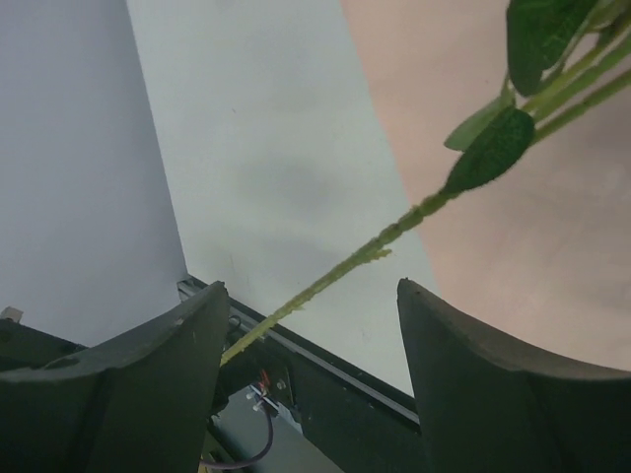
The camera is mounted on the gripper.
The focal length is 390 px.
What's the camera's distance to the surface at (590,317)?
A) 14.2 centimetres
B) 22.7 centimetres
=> B) 22.7 centimetres
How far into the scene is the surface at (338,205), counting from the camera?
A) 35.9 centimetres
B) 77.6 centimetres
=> A) 35.9 centimetres
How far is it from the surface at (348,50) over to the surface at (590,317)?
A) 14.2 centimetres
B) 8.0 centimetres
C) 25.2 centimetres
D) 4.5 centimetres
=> C) 25.2 centimetres
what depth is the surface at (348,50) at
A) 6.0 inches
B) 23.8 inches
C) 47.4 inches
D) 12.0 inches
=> D) 12.0 inches
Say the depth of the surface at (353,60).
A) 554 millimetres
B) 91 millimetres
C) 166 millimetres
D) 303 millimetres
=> D) 303 millimetres
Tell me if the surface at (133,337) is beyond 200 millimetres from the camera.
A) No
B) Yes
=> A) No
